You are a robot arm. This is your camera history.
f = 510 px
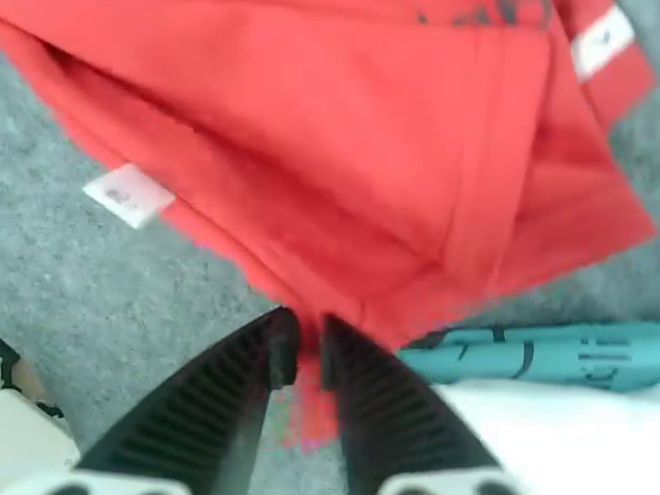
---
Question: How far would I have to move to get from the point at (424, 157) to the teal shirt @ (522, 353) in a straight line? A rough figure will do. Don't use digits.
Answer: ten centimetres

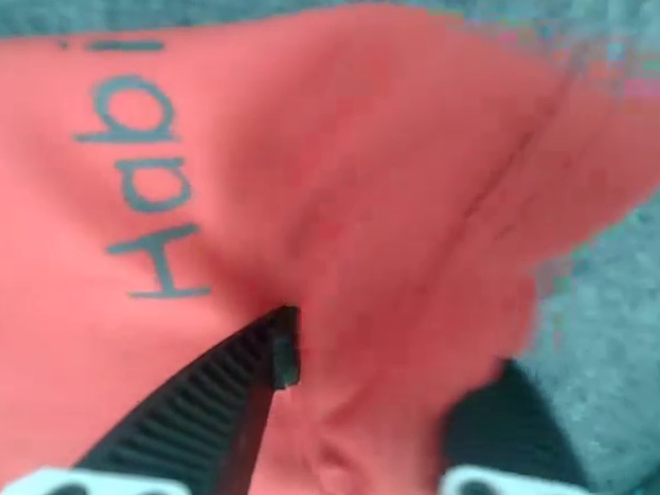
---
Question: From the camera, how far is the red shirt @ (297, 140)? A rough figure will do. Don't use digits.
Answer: eleven centimetres

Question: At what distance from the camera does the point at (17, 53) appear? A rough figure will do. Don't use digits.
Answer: ten centimetres

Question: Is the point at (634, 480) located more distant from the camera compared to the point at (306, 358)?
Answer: yes

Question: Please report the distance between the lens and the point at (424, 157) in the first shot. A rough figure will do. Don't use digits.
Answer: sixteen centimetres

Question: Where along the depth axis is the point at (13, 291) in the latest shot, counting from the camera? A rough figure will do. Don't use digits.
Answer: twelve centimetres

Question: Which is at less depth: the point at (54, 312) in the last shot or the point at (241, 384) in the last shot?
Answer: the point at (241, 384) in the last shot

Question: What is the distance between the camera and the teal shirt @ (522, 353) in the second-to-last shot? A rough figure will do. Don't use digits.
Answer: twenty centimetres

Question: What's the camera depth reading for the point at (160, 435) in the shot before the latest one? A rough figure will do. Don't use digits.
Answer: nine centimetres

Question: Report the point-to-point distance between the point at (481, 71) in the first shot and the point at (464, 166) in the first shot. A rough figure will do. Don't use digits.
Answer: three centimetres

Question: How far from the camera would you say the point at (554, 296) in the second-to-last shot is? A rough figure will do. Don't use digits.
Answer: twenty-one centimetres

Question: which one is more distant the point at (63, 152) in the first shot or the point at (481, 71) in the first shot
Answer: the point at (63, 152) in the first shot

